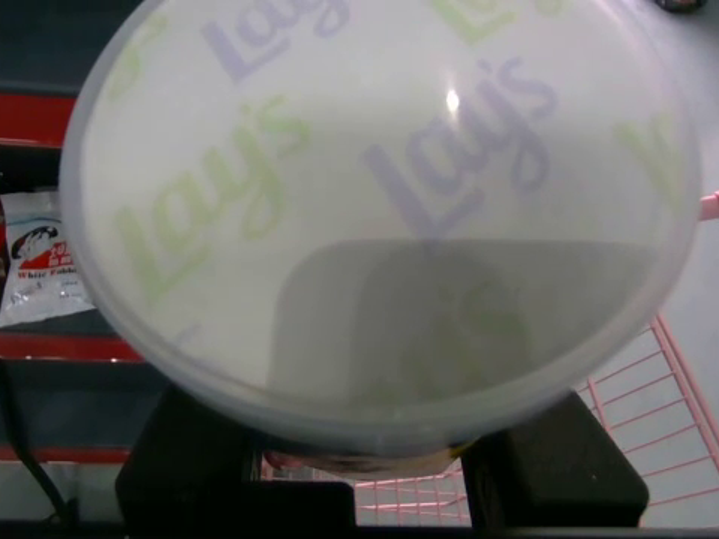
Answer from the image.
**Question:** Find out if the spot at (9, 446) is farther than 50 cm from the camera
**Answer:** yep

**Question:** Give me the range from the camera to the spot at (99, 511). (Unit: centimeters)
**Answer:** 94.9 cm

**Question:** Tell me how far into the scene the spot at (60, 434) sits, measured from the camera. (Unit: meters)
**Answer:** 0.946 m

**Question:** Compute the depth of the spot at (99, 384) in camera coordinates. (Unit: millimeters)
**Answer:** 1002 mm

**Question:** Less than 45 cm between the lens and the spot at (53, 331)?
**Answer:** nope

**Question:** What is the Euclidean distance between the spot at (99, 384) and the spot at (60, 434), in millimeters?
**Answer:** 121 mm

